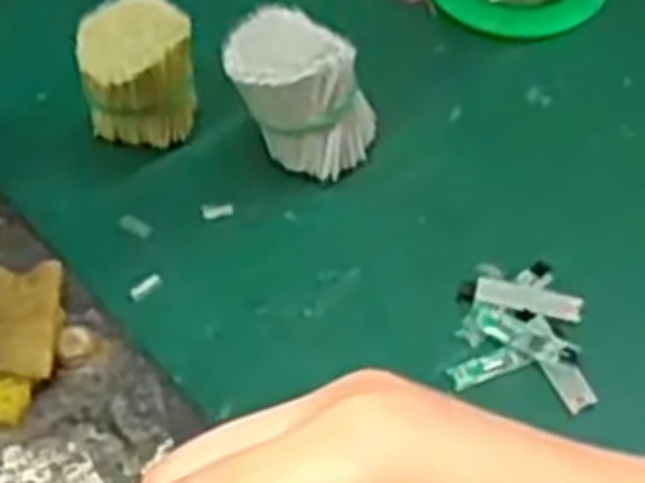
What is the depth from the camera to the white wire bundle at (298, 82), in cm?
40.3
